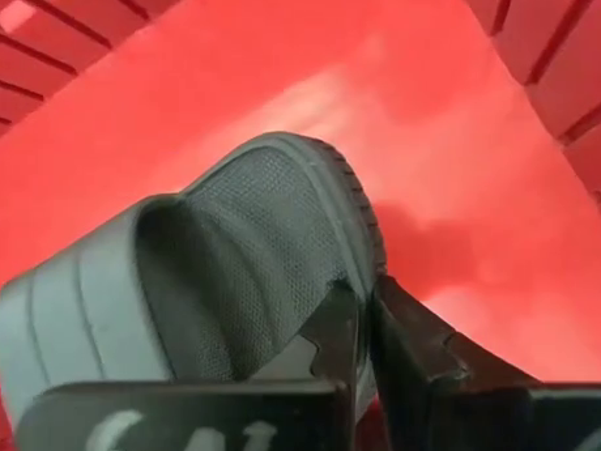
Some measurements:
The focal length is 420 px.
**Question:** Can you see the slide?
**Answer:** Yep

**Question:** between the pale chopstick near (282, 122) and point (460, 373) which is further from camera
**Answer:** Can't see any pale chopstick

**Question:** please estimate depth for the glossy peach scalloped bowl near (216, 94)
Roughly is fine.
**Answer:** No glossy peach scalloped bowl visible

